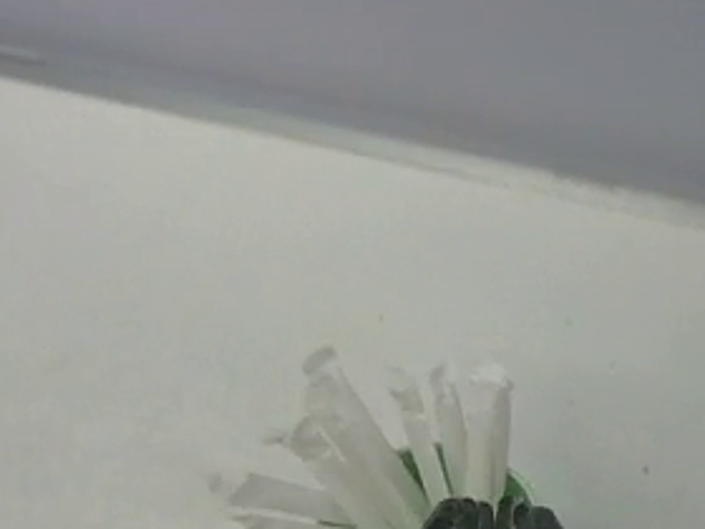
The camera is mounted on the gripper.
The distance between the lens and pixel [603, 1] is 21.7 in.
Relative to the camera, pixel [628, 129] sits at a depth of 25.1 in.
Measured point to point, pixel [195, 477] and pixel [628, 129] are 14.0 in apart.
